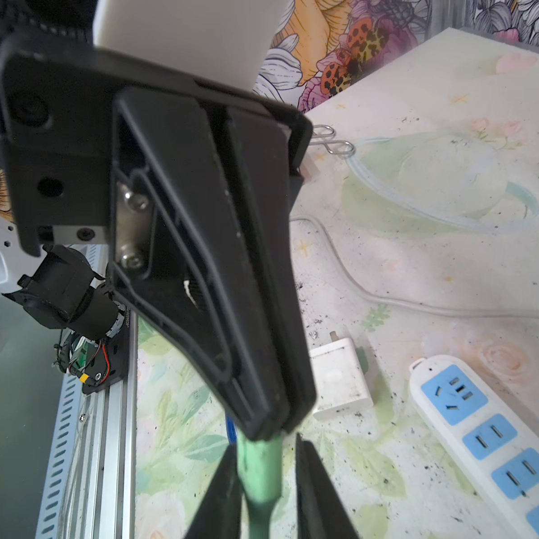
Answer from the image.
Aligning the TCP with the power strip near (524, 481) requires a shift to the right.
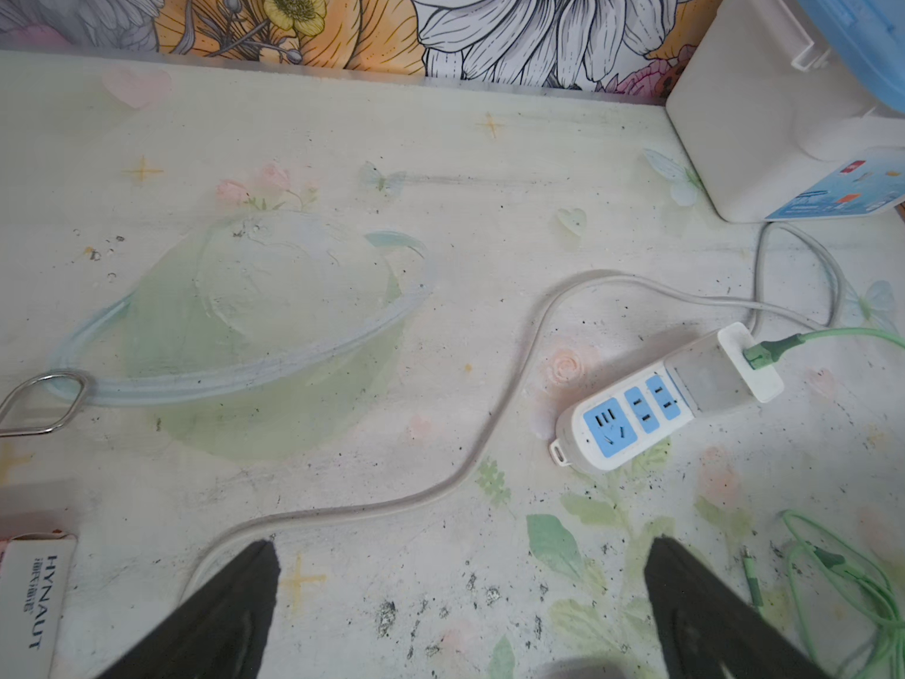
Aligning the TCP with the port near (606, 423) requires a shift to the right.
